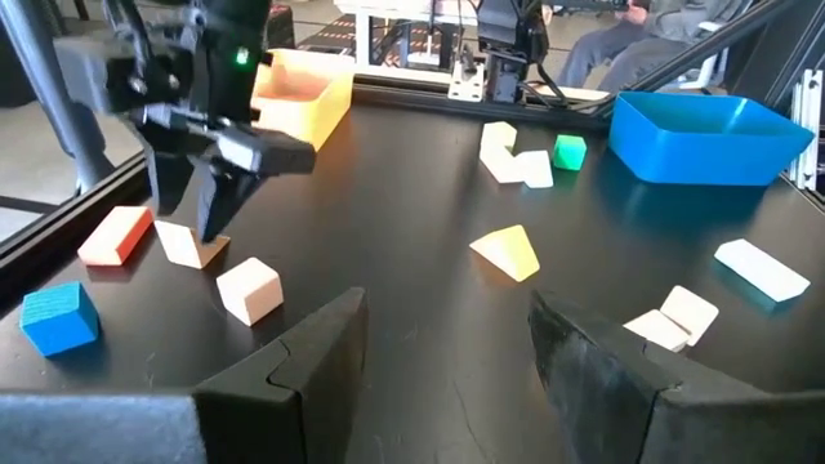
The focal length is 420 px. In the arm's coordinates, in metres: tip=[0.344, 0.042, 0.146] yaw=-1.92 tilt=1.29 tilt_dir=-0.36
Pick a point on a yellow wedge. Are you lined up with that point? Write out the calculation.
Yellow wedge: pixel (505, 249)
Where the gripper would land, going straight down: below the image
Gap right in the image ~ 0.069 m
Gap up in the image ~ 0.196 m
Image right, in the arm's axes = (cos(yaw), sin(yaw)) = (cos(-1.92), sin(-1.92)) = (-0.342, -0.940)
Image up, in the arm's axes = (-sin(yaw), cos(yaw)) = (0.940, -0.342)
Move = gap right * image right + gap up * image up = 0.069 * (-0.342, -0.940) + 0.196 * (0.940, -0.342) = (0.161, -0.132) m
New position = tip + move = (0.344, 0.042) + (0.161, -0.132) = (0.505, -0.090) m
Distance to move = sqrt(0.161**2 + (-0.132)**2) = 0.208 m
Lined up (within 0.02 m)? 0.208 >= 0.02, so no
